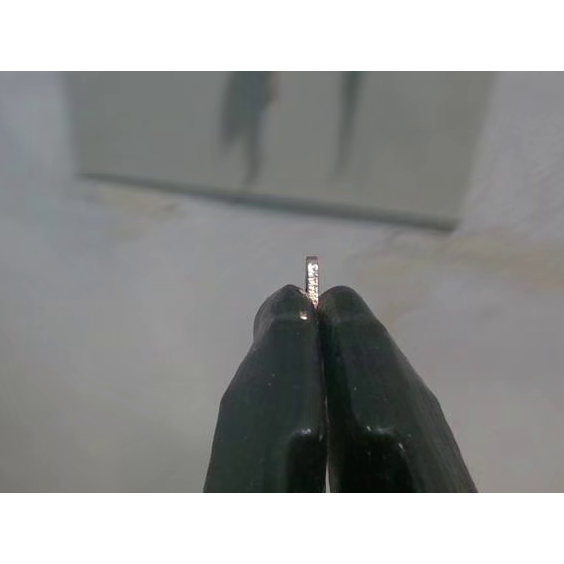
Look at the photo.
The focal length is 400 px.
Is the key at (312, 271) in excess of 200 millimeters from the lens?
no
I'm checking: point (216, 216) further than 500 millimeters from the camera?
no
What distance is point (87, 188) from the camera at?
401 millimeters
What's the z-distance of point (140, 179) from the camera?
371 millimeters
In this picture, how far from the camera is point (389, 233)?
301 millimeters
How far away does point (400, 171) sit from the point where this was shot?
279 millimeters
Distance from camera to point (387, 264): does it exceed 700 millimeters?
no
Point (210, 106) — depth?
312 millimeters
